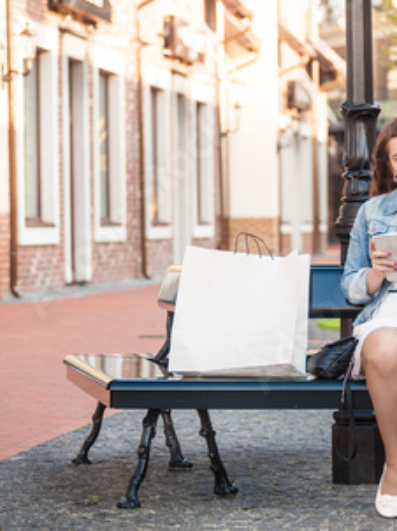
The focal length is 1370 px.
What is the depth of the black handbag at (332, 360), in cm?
514.8
